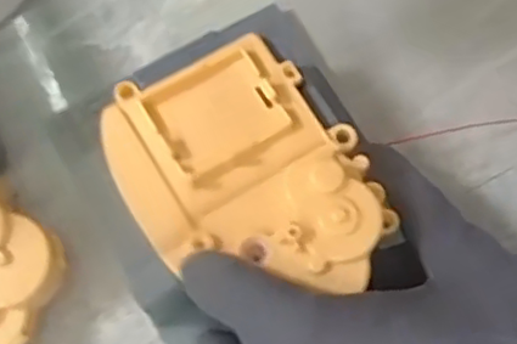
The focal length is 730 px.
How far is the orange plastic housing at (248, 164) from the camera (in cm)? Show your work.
Edge pixels: (224, 42), (351, 295)
Actual size ≈ 9.1 cm
Size in pixels = √((351 − 224)² + (295 − 42)²) = 283 px
Depth = focal length × actual size ÷ size in pixels = 730 × 9.1 ÷ 283 = 23.5 cm
